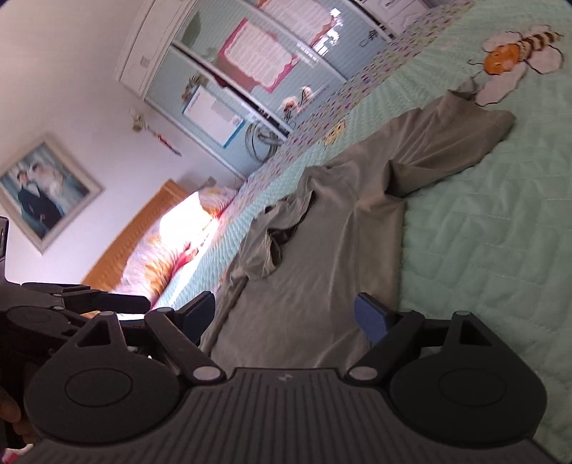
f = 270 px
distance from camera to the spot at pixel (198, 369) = 6 centimeters
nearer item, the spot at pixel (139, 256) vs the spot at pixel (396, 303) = the spot at pixel (396, 303)
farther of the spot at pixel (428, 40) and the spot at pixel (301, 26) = the spot at pixel (301, 26)
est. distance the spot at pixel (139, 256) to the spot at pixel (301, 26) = 207 centimeters
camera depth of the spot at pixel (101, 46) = 162 centimeters
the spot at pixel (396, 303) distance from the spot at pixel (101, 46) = 307 centimeters
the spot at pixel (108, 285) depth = 139 centimeters
